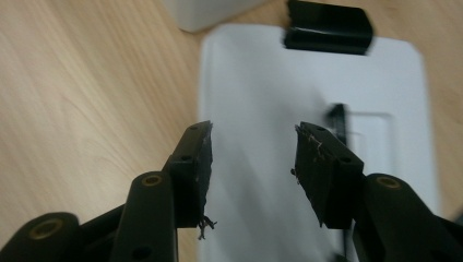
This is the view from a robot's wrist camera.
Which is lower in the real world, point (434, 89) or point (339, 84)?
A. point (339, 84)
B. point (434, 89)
B. point (434, 89)
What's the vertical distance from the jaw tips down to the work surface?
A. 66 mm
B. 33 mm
A. 66 mm
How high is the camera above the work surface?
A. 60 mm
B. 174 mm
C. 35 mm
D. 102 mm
B. 174 mm
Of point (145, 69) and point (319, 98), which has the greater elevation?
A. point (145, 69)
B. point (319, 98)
B. point (319, 98)
